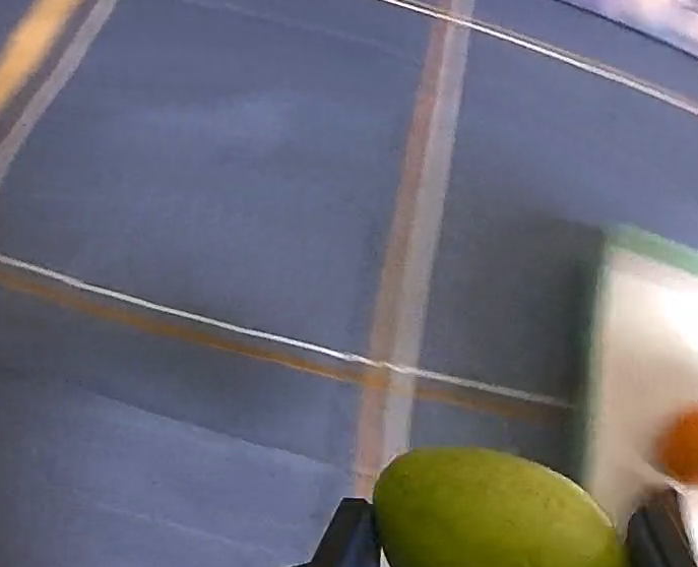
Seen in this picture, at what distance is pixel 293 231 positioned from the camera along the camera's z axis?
0.845 feet

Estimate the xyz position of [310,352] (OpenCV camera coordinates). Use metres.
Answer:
(-0.015, 0.025, 0.234)

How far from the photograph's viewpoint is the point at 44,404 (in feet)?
0.68

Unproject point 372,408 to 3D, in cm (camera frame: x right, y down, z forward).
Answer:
(0.8, 4.6, 22.6)

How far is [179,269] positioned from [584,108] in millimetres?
232

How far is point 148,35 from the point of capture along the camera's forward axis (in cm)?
30.1

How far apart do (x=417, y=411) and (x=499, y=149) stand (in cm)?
14.1

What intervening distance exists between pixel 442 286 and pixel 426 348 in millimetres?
29

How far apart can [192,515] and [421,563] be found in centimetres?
12.7

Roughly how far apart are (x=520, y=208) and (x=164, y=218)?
15.9 cm

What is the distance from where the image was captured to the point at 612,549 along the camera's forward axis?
3.56 inches

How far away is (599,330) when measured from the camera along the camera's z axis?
0.745 ft

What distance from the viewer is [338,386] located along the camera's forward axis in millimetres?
229

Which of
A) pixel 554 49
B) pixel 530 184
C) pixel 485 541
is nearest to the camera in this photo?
pixel 485 541

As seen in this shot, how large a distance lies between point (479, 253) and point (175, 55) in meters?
0.18

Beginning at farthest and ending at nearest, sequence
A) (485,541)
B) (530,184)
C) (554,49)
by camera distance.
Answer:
1. (554,49)
2. (530,184)
3. (485,541)

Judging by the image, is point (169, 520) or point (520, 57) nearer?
point (169, 520)

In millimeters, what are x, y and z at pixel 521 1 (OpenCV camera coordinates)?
(104, -188, 371)

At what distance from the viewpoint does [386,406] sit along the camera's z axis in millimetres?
227

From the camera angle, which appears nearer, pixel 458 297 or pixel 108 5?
pixel 458 297

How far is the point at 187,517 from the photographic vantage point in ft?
0.65

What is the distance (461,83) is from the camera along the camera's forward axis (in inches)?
12.42

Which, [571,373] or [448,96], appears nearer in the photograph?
[571,373]
